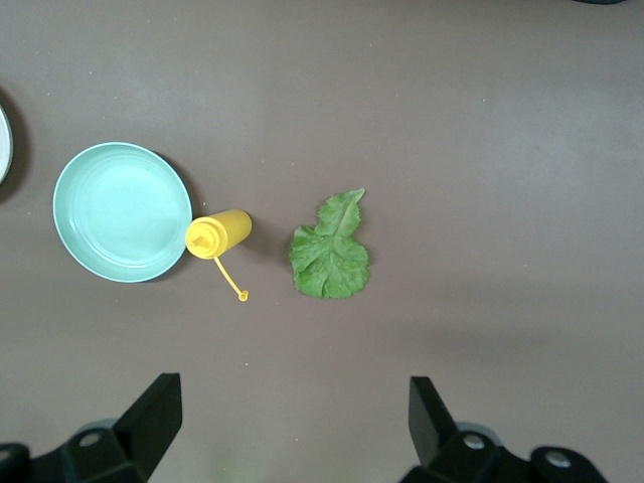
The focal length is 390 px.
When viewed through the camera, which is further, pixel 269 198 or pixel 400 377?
pixel 400 377

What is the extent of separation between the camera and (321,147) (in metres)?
0.546

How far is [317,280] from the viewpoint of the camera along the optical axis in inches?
22.55

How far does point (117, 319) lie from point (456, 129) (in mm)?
579

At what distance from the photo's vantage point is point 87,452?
0.100 meters

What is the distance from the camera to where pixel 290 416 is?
62.3 centimetres

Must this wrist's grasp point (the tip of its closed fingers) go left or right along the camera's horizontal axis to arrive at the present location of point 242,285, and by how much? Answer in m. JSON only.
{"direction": "left", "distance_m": 0.113}

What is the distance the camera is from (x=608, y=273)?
56.6 cm

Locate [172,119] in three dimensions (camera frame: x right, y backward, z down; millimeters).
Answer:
(-214, -545, -174)

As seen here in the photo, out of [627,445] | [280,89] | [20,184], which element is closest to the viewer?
[280,89]

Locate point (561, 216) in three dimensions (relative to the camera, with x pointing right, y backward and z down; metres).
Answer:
(0.340, -0.553, -0.038)

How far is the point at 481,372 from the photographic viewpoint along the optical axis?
60.0 centimetres

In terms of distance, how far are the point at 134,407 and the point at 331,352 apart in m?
0.498

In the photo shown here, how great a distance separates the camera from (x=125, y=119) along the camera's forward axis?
0.547 meters

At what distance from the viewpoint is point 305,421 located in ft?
2.047

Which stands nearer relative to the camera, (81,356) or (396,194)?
(396,194)

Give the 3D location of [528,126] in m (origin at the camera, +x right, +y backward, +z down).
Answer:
(0.281, -0.533, -0.161)

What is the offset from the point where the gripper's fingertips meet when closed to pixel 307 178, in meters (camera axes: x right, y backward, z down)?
(-0.014, -0.391, -0.152)

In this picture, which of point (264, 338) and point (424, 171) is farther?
point (264, 338)

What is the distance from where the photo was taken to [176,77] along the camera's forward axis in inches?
21.05

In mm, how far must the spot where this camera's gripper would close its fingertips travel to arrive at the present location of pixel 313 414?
505

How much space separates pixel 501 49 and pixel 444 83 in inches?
3.37

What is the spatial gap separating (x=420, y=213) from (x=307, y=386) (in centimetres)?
32.0

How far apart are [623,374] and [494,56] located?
0.514m

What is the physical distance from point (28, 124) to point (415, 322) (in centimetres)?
63.2

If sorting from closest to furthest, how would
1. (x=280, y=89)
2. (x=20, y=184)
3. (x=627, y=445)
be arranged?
1. (x=280, y=89)
2. (x=20, y=184)
3. (x=627, y=445)

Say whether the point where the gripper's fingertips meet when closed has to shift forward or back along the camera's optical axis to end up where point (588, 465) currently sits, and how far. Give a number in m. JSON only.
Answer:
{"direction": "back", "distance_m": 0.068}
